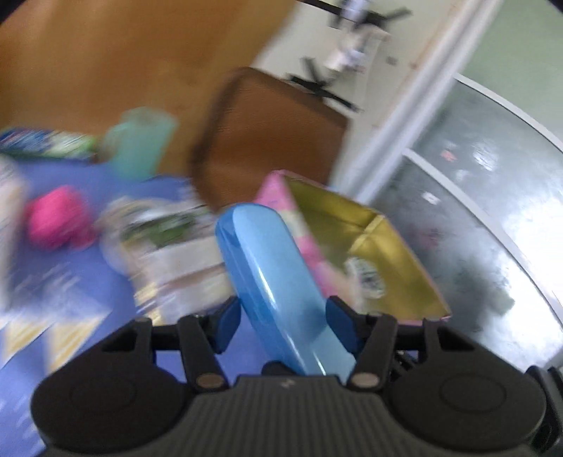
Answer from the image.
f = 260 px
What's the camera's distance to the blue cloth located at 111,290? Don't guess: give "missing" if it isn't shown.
7.9in

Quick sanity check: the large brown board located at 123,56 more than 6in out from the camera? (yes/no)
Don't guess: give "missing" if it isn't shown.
yes

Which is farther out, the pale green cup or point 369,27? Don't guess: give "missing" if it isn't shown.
point 369,27

